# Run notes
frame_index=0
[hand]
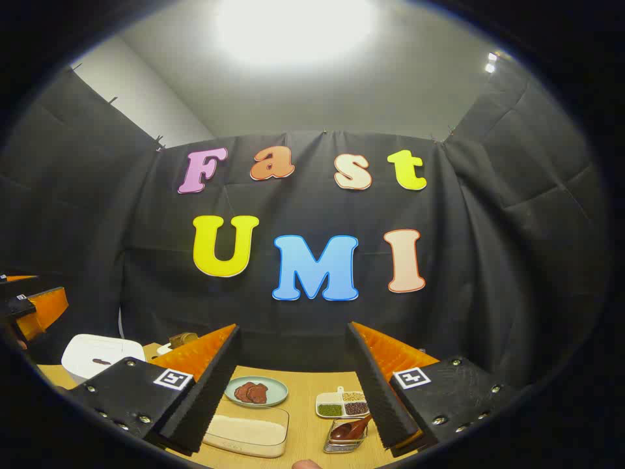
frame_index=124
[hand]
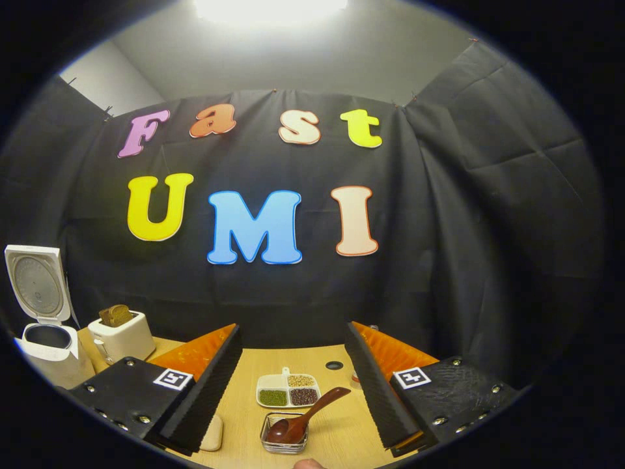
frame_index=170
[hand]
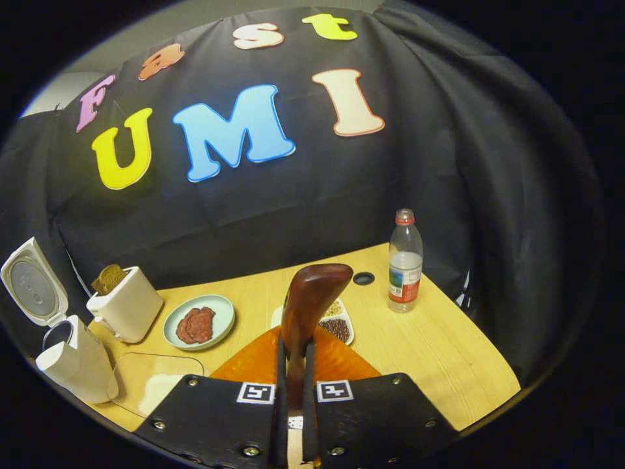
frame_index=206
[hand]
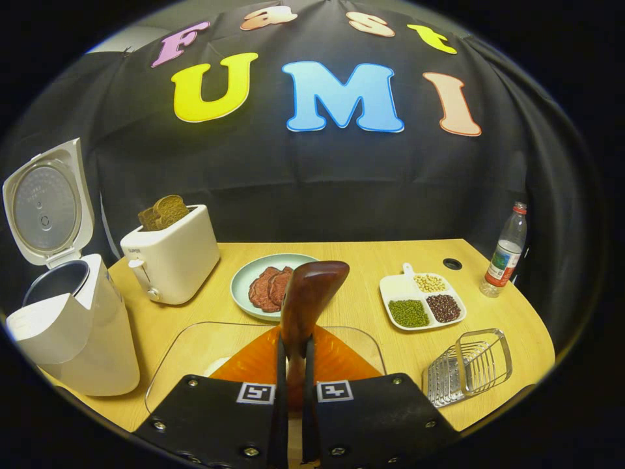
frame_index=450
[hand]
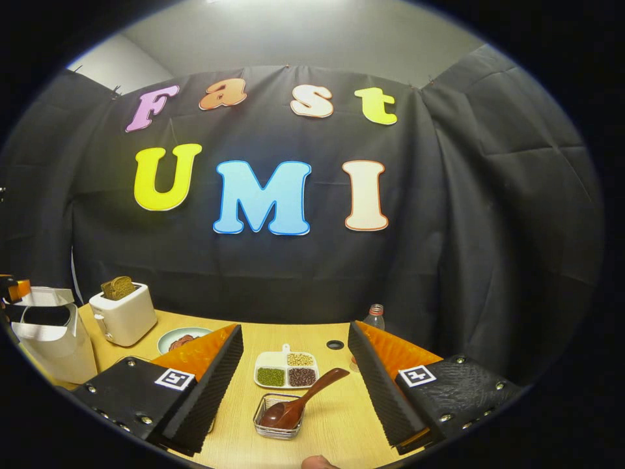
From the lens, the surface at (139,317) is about 0.408 m away.
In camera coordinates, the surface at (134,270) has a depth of 0.598 m.
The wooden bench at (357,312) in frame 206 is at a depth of 0.332 m.
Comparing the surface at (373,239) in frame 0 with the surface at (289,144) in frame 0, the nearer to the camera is the surface at (373,239) in frame 0.
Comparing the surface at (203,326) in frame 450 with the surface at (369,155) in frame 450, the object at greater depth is the surface at (369,155) in frame 450.
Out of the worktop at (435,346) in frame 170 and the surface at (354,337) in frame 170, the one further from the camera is the surface at (354,337) in frame 170.
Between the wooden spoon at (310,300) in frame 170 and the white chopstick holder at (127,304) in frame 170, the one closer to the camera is the wooden spoon.
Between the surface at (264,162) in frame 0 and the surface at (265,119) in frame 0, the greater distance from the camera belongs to the surface at (265,119) in frame 0.
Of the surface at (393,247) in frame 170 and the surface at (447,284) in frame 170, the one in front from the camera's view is the surface at (393,247) in frame 170.
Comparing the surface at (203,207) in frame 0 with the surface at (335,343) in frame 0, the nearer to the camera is the surface at (335,343) in frame 0.
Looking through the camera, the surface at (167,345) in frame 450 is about 0.401 m away.
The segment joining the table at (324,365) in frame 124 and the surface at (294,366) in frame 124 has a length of 0.093 m.
